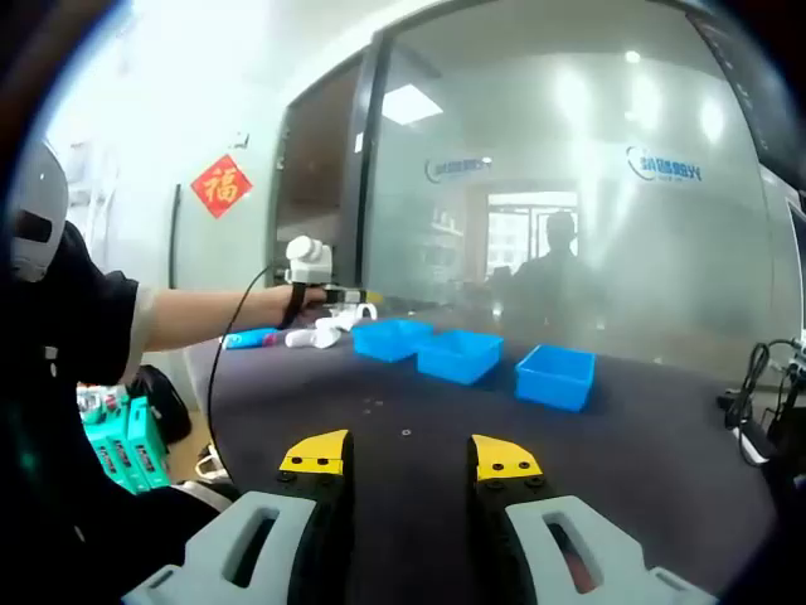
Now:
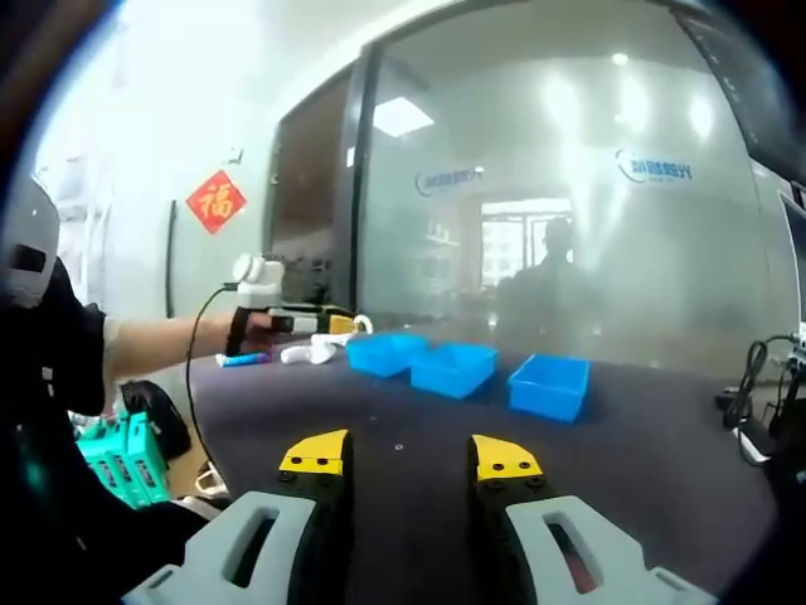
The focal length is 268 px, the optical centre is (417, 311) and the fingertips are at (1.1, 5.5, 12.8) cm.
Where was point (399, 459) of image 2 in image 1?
[404, 446]
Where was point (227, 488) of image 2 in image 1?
[227, 472]
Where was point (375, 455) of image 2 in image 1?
[380, 442]
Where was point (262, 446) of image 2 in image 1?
[266, 432]
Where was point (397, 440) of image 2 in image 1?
[404, 425]
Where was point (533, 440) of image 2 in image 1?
[535, 435]
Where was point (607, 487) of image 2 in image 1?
[608, 481]
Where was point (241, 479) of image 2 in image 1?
[242, 465]
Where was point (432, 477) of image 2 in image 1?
[434, 465]
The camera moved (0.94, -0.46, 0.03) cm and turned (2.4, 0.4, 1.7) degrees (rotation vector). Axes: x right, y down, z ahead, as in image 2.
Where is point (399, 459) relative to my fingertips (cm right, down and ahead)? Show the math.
In image 1: (404, 446)
Lens distortion: too large to triangulate
Depth ≈ 26.2 cm
Right of the camera ≈ -1.9 cm
Down from the camera ≈ 16.2 cm
Offset = (right, down, depth) - fingertips = (-1.9, 16.2, 26.2) - (1.1, 5.5, 12.8) = (-3.0, 10.7, 13.4) cm
Would closing now pinch that exact spot? no
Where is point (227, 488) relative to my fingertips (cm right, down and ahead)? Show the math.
In image 1: (227, 472)
Lens distortion: too large to triangulate
Depth ≈ 17.0 cm
Right of the camera ≈ -18.8 cm
Down from the camera ≈ 17.5 cm
Offset = (right, down, depth) - fingertips = (-18.8, 17.5, 17.0) - (1.1, 5.5, 12.8) = (-19.9, 12.0, 4.2) cm
Would closing now pinch that exact spot? no
